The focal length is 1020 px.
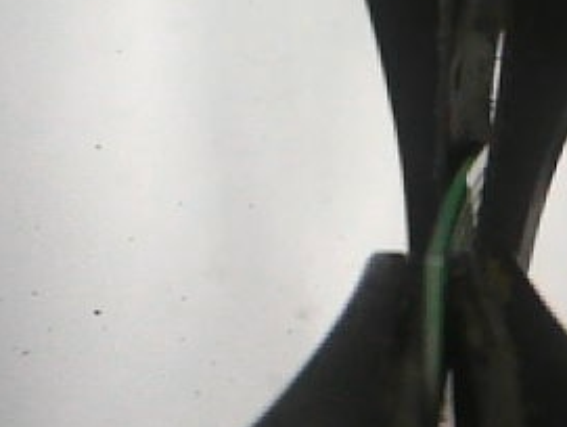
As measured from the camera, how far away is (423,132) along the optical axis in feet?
0.482

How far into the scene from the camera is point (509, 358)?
95 mm

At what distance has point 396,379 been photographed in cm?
9.5

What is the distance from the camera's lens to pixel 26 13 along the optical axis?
32.1cm

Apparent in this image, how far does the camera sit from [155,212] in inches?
11.85

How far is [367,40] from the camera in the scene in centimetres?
31.5

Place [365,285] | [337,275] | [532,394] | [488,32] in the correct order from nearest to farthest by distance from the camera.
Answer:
[532,394], [365,285], [488,32], [337,275]

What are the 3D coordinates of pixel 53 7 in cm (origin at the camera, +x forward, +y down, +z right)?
(32.2, -6.3, -7.0)

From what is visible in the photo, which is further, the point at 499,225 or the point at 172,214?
the point at 172,214

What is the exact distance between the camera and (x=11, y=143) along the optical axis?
0.309 metres

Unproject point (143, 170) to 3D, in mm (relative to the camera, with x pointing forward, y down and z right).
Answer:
(305, -13, -40)

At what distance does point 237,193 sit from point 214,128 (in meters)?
0.021

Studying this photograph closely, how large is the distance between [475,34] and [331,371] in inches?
2.52

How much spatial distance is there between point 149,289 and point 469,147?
0.162 meters

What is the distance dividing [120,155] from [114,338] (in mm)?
52

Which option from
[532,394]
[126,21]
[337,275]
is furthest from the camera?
[126,21]

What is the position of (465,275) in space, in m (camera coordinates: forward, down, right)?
(0.116, 0.007, 0.021)

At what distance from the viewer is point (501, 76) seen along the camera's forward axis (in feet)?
0.473

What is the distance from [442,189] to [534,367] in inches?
2.27

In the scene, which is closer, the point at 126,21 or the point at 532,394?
the point at 532,394

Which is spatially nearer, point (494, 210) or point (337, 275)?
point (494, 210)

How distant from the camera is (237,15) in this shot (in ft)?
1.047

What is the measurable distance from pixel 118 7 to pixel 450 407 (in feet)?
0.773
